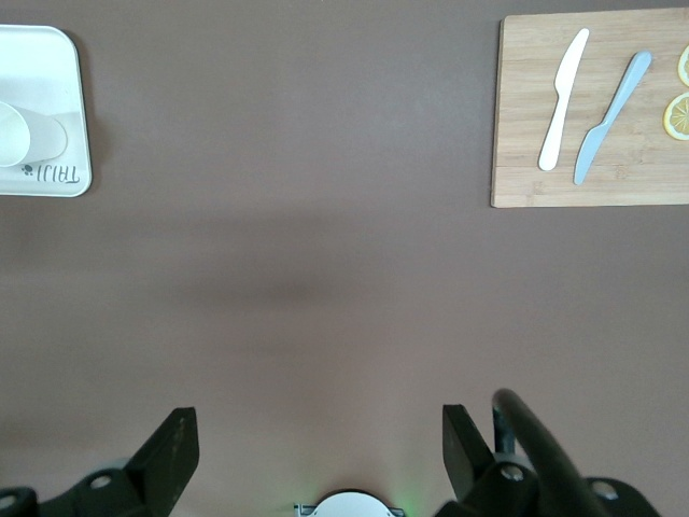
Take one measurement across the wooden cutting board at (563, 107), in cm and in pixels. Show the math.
Physical size ≈ 21.6 cm
Endpoints: (496, 107), (665, 107)
Size in the image = 665 − 496 = 169 px
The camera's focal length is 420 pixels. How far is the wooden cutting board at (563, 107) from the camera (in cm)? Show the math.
Distance = focal length × physical size ÷ size in the image = 420 × 21.6 ÷ 169 = 53.7 cm
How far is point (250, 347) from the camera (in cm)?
64.6
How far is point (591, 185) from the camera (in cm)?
55.7
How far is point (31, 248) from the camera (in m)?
0.619
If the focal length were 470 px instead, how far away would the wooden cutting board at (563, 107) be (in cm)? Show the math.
Distance = focal length × physical size ÷ size in the image = 470 × 21.6 ÷ 169 = 60.1 cm
